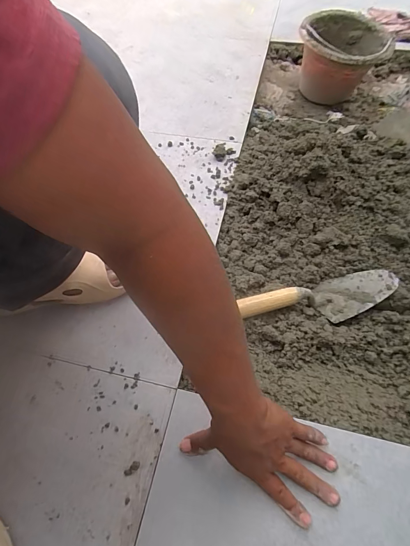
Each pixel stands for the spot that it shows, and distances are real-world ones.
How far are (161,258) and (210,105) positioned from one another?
2.663 feet

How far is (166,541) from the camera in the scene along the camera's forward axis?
36.4 centimetres

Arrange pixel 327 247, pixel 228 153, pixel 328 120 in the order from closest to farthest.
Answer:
pixel 327 247 < pixel 228 153 < pixel 328 120

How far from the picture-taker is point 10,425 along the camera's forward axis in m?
0.44

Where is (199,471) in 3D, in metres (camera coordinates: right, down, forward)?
(-0.007, 0.244, 0.400)

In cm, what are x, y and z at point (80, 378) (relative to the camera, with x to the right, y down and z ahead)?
(-18.2, 15.4, 47.1)

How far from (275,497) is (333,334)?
245 millimetres

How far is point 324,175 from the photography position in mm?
625

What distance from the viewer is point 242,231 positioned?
63.8 centimetres

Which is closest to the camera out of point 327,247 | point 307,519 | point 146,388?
point 307,519

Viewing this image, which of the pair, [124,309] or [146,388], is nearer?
[146,388]

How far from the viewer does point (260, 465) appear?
353 mm

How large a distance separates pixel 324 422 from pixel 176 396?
0.20m

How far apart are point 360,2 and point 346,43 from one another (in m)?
0.55

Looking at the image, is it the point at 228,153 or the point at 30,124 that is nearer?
the point at 30,124

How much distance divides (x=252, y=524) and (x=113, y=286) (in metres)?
0.36

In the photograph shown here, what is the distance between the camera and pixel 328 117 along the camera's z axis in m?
0.92

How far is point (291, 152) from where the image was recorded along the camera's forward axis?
66.7 centimetres

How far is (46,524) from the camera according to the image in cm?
37.5

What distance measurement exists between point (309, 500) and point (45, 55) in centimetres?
47.2

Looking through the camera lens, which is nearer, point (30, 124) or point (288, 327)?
point (30, 124)

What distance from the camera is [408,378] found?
47.9cm

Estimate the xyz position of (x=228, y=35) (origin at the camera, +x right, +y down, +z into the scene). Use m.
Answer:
(0.079, -0.817, 1.105)
